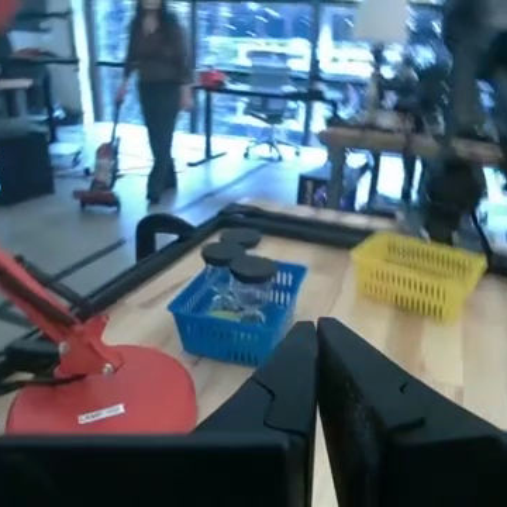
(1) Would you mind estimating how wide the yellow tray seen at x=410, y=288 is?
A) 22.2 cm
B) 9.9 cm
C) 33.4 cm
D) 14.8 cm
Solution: D
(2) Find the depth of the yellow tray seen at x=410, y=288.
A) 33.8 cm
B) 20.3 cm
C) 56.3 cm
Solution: C
